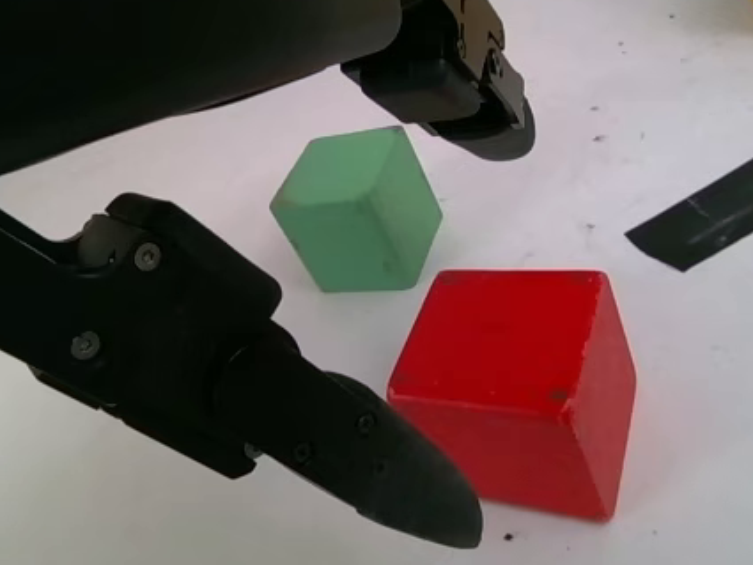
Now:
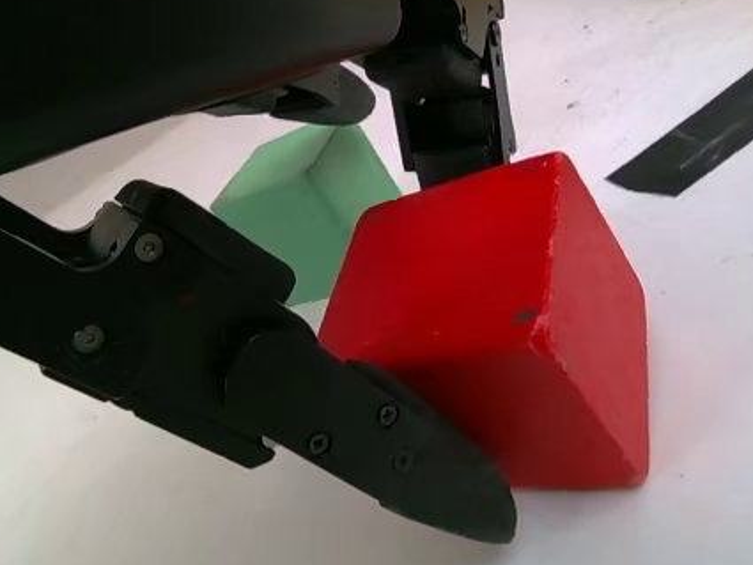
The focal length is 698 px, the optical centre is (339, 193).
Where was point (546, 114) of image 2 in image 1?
[573, 142]
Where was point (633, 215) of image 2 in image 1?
[643, 282]
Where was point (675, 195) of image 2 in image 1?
[682, 271]
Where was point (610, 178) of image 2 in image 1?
[627, 234]
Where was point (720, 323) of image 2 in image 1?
[703, 408]
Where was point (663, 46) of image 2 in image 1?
[690, 95]
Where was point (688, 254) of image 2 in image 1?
[686, 334]
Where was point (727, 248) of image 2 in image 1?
[718, 338]
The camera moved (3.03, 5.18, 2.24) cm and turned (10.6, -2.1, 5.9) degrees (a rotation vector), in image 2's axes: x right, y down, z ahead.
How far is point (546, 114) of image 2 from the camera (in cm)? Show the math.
Match in image 1: (573, 142)
Lens distortion: small
Corrected for the turn = (573, 142) rotated by (-10.6, 2.1, -5.9) degrees = (602, 246)
Disparity in y = 246 - 114 = 132 px
Pixels from centre = 246 - 193 = 53 px
Depth = (focal length * move down - pixels from centre * move ahead) / disparity = (698 * 5.18 - 53 * 2.24) / 132 = (3615.64 - 118.72) / 132 = 3496.92 / 132 = 26.5 cm
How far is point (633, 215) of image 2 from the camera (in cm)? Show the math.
Match in image 1: (643, 282)
Lens distortion: small
Corrected for the turn = (643, 282) rotated by (-10.6, 2.1, -5.9) degrees = (701, 385)
Disparity in y = 385 - 215 = 170 px
Pixels from centre = 385 - 193 = 192 px
Depth = (focal length * move down - pixels from centre * move ahead) / disparity = (698 * 5.18 - 192 * 2.24) / 170 = (3615.64 - 430.08) / 170 = 3185.56 / 170 = 18.7 cm
